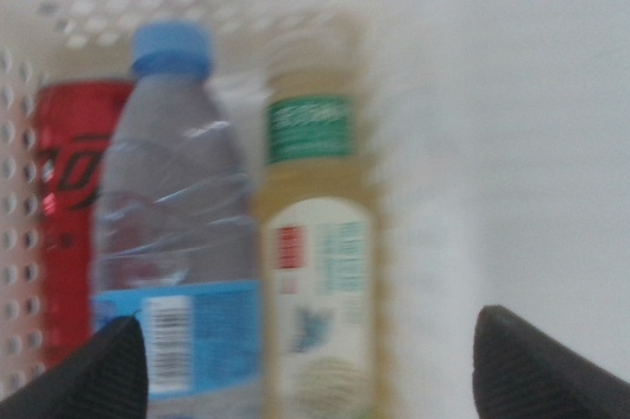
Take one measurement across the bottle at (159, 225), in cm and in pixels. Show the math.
Real size ≈ 6.2 cm
Edges: (93, 228), (254, 221)
Size in pixels = √((254 − 93)² + (228 − 221)²) = 161 px
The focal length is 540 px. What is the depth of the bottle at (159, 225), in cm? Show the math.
Distance = focal length × real size ÷ size in pixels = 540 × 6.2 ÷ 161 = 20.8 cm
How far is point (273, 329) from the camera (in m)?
0.22
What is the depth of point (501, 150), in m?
0.29
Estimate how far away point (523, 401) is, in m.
0.10
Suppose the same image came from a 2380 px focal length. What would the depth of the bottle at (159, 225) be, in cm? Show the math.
Distance = focal length × real size ÷ size in pixels = 2380 × 6.2 ÷ 161 = 91.7 cm
